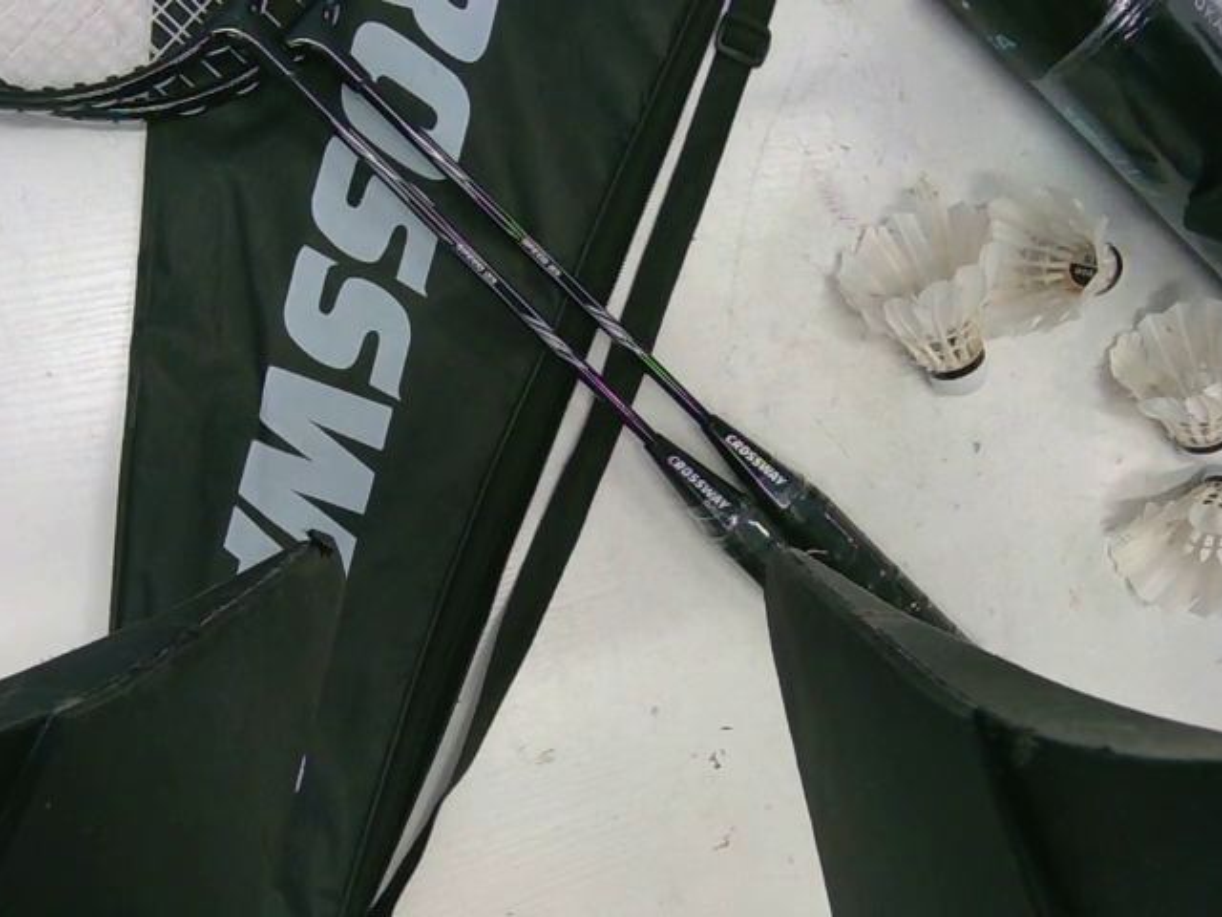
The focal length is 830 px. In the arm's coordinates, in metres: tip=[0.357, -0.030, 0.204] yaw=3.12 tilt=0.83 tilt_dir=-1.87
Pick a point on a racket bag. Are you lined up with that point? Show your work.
Racket bag: at (352, 396)
Where the gripper would land if lowered straight down: (431, 467)
Error right in the image ≈ -0.031 m
Error up in the image ≈ 0.028 m
Image right, in the arm's axes = (cos(yaw), sin(yaw)) = (cos(3.12), sin(3.12)) = (-1.000, 0.022)
Image up, in the arm's axes = (-sin(yaw), cos(yaw)) = (-0.022, -1.000)
Move = error right × image right + error up × image up = -0.031 × (-1.000, 0.022) + 0.028 × (-0.022, -1.000) = (0.030, -0.029) m
Goal = tip + move = (0.357, -0.030) + (0.030, -0.029) = (0.387, -0.059) m
Distance to move = √(0.030² + (-0.029)²) = 0.042 m
Lined up (within 0.02 m)? 0.042 ≥ 0.02, so no
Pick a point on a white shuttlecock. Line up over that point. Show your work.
White shuttlecock: at (1196, 352)
Where the gripper would land if lowered straight down: (431, 467)
Error right in the image ≈ 0.384 m
Error up in the image ≈ 0.053 m
Image right, in the arm's axes = (cos(yaw), sin(yaw)) = (cos(3.12), sin(3.12)) = (-1.000, 0.022)
Image up, in the arm's axes = (-sin(yaw), cos(yaw)) = (-0.022, -1.000)
Move = error right × image right + error up × image up = 0.384 × (-1.000, 0.022) + 0.053 × (-0.022, -1.000) = (-0.385, -0.045) m
Goal = tip + move = (0.357, -0.030) + (-0.385, -0.045) = (-0.028, -0.075) m
Distance to move = √((-0.385)² + (-0.045)²) = 0.388 m
Lined up already (within 0.02 m)? 0.388 ≥ 0.02, so no
